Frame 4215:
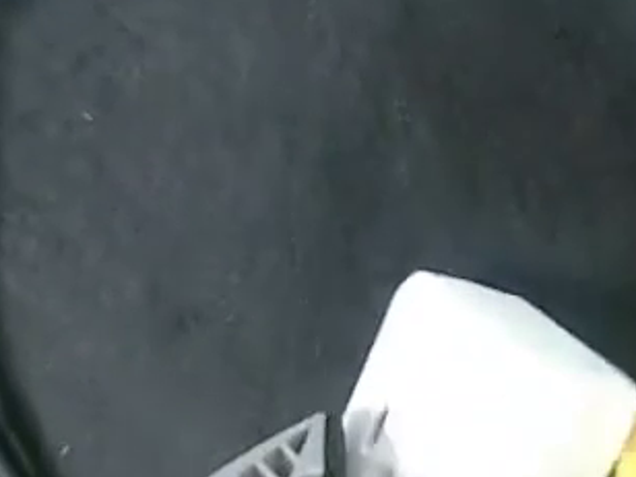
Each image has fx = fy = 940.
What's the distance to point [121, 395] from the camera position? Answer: About 14.1 centimetres.
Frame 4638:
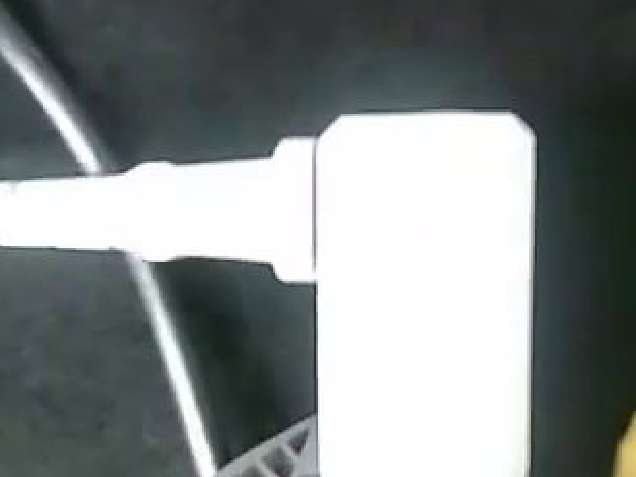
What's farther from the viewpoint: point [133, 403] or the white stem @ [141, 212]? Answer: Point [133, 403] is further away.
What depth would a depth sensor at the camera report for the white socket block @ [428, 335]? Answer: Looks like 9.6 centimetres.
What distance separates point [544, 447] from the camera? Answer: That's 12.3 centimetres.
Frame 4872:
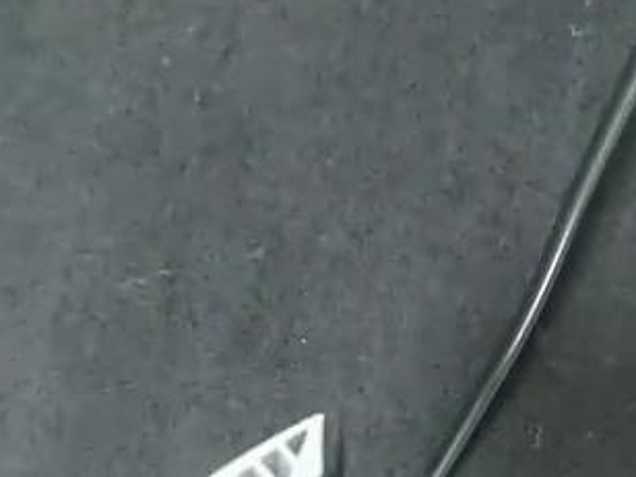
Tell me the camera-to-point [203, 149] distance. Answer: It's 17.6 centimetres away.
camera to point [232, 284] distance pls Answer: Looks like 17.4 centimetres.
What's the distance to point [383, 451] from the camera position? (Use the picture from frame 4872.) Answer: Estimated at 17.1 centimetres.
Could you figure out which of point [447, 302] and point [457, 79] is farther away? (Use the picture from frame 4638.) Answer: Point [457, 79] lies farther out.
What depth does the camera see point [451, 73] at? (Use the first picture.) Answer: The depth is 12.4 centimetres.
